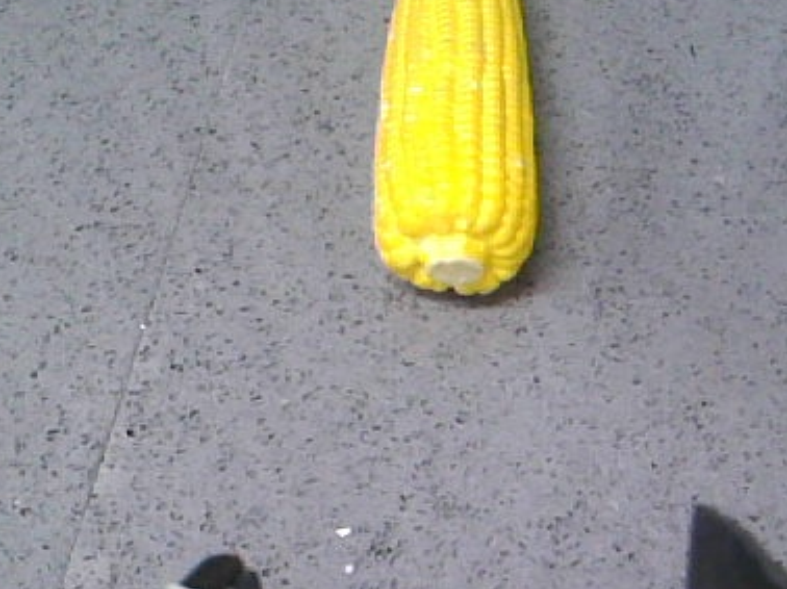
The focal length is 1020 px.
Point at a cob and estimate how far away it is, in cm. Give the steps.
Position in the image: (454, 148)
Endpoints: (382, 93), (529, 93)
Size in pixels = 529 − 382 = 147 px
Real size ≈ 4.8 cm
Depth = focal length × real size / size in pixels = 1020 × 4.8 / 147 = 33.3 cm
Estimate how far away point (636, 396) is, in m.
0.31
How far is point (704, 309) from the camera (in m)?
0.33
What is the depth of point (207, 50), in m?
0.40
